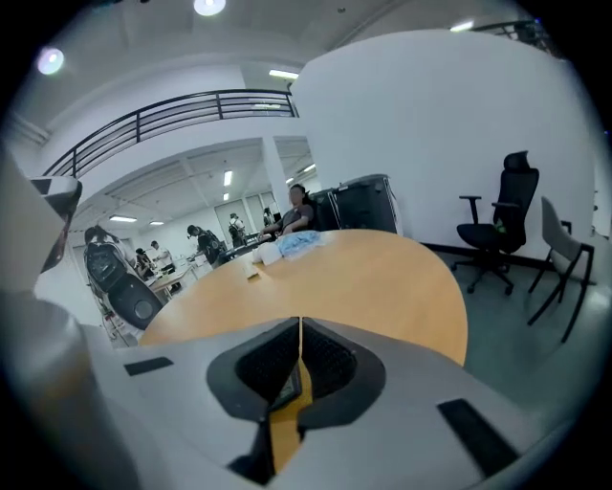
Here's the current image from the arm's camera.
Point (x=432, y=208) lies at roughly 130.7 centimeters from the camera.
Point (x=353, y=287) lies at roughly 28.7 centimeters from the camera.
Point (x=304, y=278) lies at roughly 37.8 centimeters from the camera.
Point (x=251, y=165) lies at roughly 345.4 centimeters from the camera.
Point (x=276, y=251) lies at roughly 58.1 centimeters from the camera.
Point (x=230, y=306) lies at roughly 33.2 centimeters from the camera.
